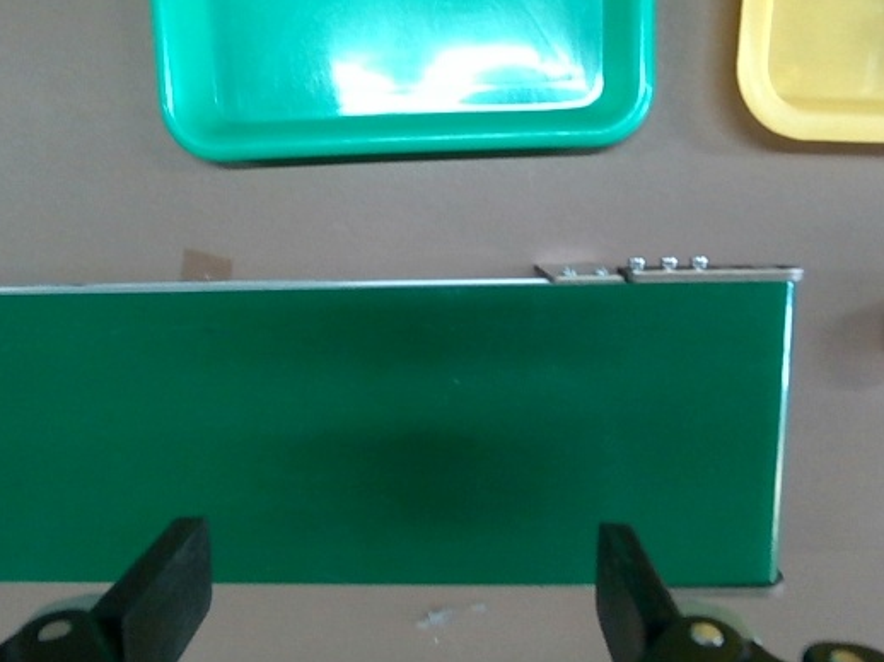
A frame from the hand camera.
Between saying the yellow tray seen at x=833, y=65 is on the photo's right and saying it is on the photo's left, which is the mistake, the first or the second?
the second

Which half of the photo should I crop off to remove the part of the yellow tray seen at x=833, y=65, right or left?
right

